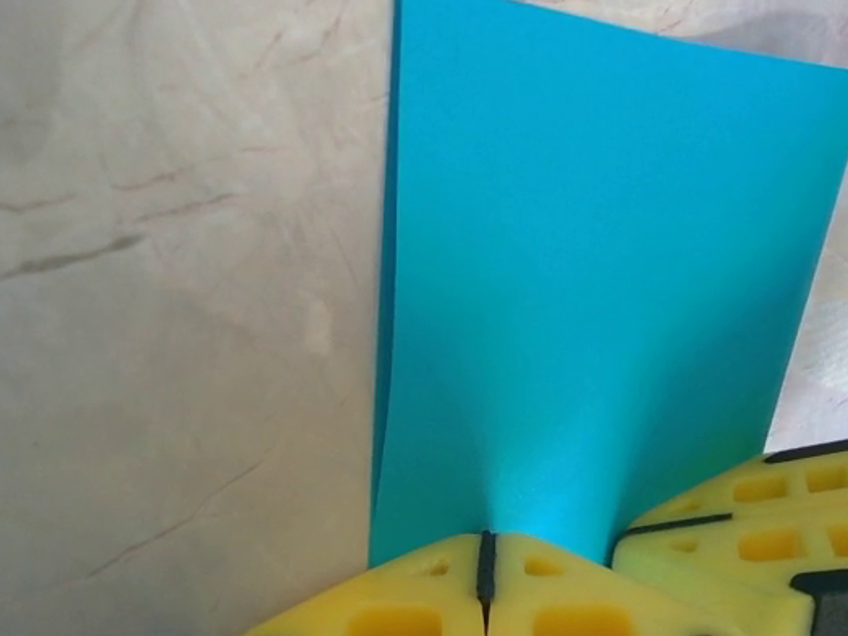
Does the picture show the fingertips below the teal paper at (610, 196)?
Yes.
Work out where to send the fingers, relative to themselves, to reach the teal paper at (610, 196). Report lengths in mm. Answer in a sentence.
The end effector reaches the teal paper with its fingertips after moving 16 millimeters right, 52 millimeters up and 11 millimeters forward.
